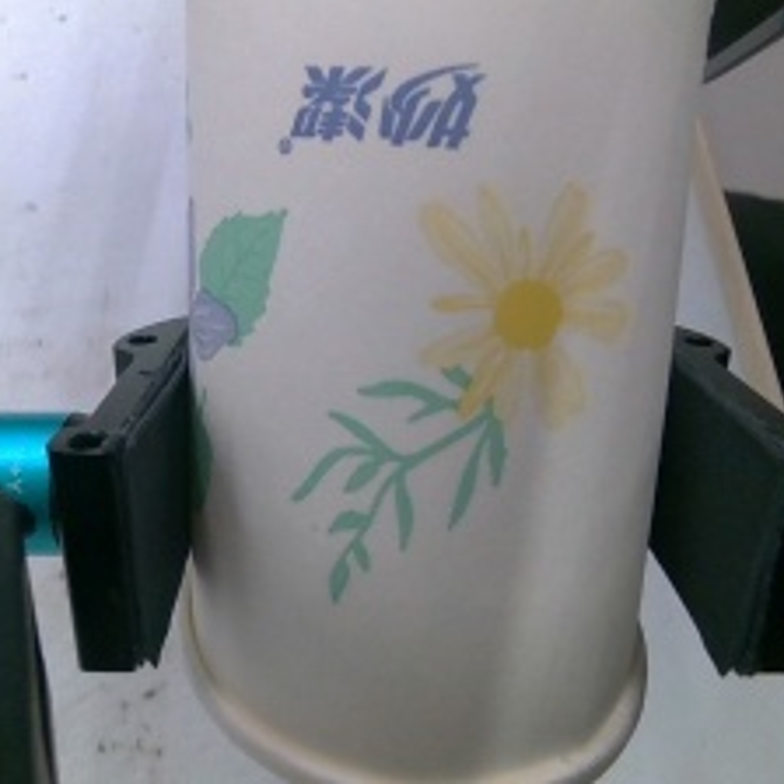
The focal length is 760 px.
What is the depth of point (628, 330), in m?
0.074
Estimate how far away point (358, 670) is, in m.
0.078
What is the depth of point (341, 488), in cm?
7.5
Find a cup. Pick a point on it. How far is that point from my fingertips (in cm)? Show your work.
Where the fingertips would meet: pixel (408, 414), depth ≈ 11.4 cm
Cup: pixel (442, 89), depth ≈ 6.4 cm
Ahead = object depth - fingertip depth = 6.4 - 11.4 = -5.0 cm
Right of the fingertips ≈ -0.1 cm
Down from the fingertips ≈ -3.1 cm
Total distance = √(ahead² + right² + down²) = √((-5.0)² + (-0.1)² + (-3.1)²) = 5.9 cm
